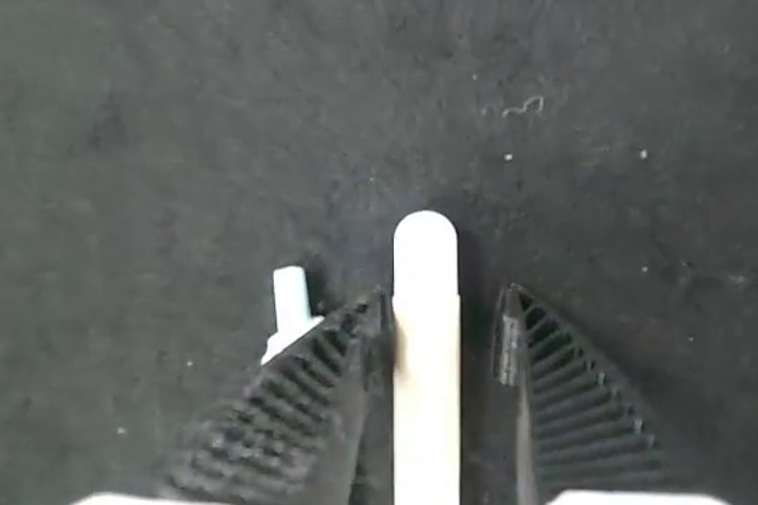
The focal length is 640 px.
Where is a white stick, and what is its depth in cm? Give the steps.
Location: (426, 299)
Edge pixels: (394, 393), (459, 394)
Size in the image = √((459 − 394)² + (394 − 393)²) = 65 px
Real size ≈ 1.2 cm
Distance from the camera = focal length × real size ÷ size in the image = 640 × 1.2 ÷ 65 = 11.8 cm
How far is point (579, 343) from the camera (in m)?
0.108
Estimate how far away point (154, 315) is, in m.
0.132
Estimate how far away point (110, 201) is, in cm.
13.0
